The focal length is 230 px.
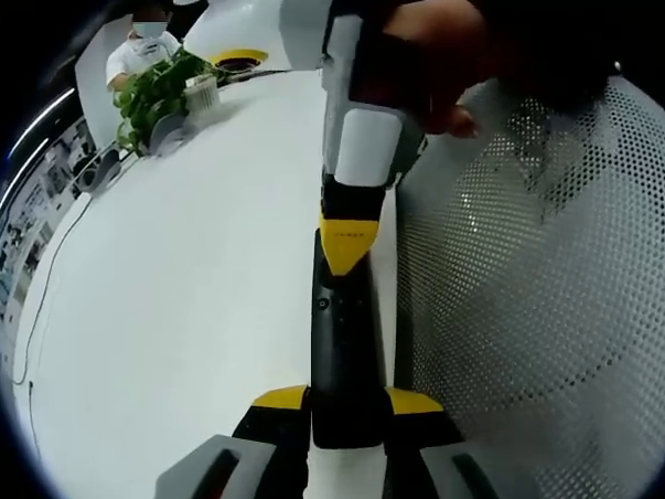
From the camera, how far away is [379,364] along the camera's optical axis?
0.120 m

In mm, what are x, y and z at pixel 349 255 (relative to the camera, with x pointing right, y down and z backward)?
(9, 3, -121)

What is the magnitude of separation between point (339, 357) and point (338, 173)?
0.297 feet

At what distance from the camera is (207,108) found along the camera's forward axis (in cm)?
44.2

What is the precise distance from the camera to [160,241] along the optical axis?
20.3 centimetres

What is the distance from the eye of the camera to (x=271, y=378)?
119mm

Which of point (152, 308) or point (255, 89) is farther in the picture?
point (255, 89)

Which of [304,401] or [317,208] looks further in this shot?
[317,208]

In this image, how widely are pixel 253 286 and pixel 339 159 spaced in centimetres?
11.6

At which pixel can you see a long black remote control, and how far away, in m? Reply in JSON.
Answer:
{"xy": [340, 341], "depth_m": 0.122}

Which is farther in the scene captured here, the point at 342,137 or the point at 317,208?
the point at 317,208

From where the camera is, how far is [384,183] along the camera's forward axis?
0.283 feet

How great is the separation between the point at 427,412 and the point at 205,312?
0.505 feet

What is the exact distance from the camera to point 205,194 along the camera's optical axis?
0.244 m

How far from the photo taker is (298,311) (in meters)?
0.146

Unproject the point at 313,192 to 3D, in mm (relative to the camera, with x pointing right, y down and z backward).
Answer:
(-19, -56, -223)

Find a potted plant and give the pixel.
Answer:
[156,93]

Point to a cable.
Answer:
[47,279]

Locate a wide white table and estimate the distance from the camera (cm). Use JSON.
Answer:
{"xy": [183, 275], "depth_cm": 17.2}

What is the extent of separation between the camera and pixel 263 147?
30.7 cm

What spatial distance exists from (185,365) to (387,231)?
0.608 ft
